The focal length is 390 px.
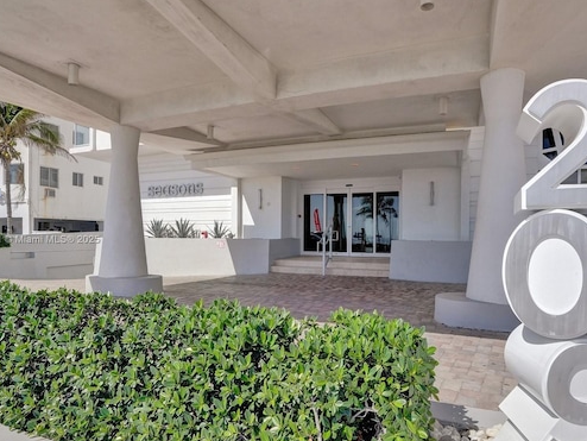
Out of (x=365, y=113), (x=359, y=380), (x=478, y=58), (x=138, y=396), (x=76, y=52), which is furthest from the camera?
(x=365, y=113)

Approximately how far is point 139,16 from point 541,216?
5114 millimetres

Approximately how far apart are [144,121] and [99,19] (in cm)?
291

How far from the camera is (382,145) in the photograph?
950cm

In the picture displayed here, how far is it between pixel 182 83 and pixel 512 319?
6.54 metres

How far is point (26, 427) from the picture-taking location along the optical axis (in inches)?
110

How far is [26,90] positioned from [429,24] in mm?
6601

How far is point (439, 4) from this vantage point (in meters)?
4.46

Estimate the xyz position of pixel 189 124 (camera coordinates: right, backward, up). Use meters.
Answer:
(-2.06, -8.26, 1.93)

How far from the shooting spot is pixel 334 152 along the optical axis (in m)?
10.1

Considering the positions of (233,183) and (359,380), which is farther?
(233,183)

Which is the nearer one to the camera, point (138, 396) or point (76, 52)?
point (138, 396)

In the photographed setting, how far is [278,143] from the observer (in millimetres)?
11220

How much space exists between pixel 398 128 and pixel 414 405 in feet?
28.8

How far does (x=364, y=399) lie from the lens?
1822 millimetres

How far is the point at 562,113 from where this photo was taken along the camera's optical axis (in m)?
2.16

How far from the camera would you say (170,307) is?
9.91ft

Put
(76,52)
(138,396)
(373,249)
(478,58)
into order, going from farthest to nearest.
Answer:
(373,249) → (76,52) → (478,58) → (138,396)

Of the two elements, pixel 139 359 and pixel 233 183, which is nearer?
pixel 139 359

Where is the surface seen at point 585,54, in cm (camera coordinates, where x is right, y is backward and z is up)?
(369, -475, 210)

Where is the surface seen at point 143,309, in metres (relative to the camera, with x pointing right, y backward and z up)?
(-1.09, -2.97, -0.66)

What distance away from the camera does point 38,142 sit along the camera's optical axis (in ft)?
59.7

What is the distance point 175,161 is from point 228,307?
13516 millimetres
